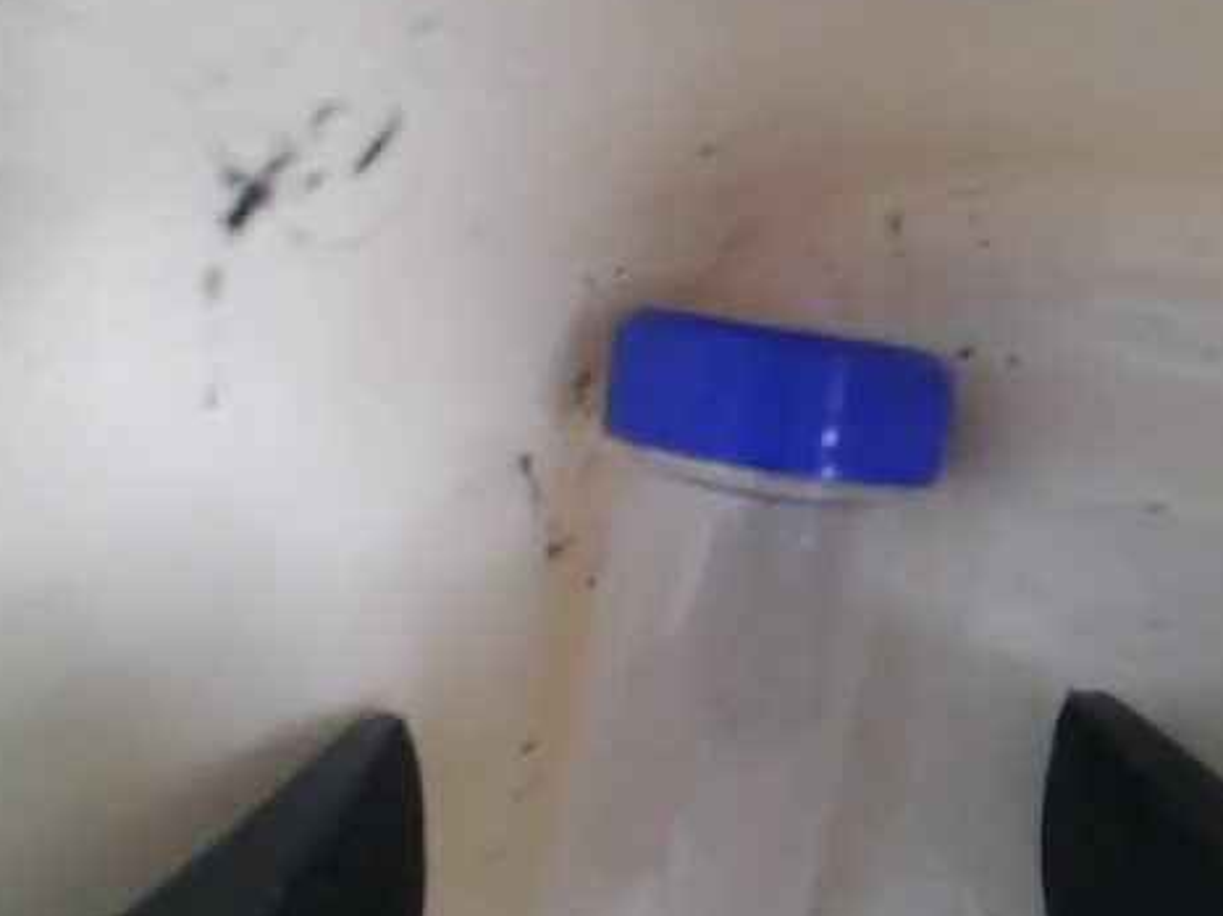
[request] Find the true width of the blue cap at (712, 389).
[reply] 1.1 cm
